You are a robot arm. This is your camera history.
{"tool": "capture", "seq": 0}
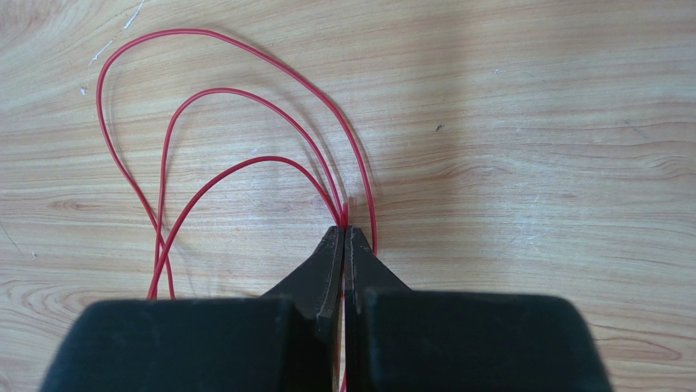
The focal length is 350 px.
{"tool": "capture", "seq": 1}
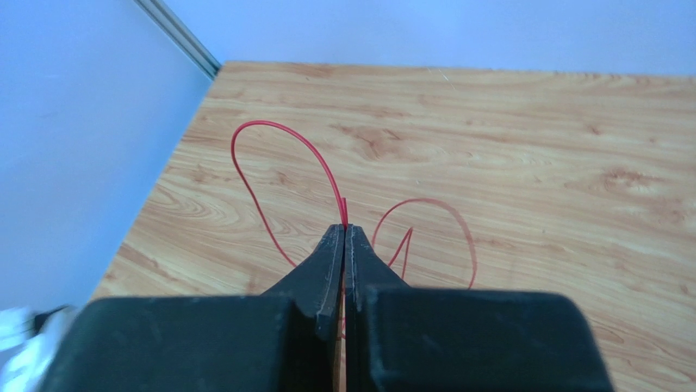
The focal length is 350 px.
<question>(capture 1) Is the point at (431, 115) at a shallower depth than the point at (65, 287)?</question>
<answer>Yes</answer>
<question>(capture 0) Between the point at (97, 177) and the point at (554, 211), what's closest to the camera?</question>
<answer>point at (554, 211)</answer>
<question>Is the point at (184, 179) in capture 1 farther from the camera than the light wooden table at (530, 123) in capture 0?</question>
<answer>Yes</answer>
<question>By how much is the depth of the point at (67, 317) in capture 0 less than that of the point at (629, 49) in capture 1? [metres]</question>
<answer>0.182</answer>
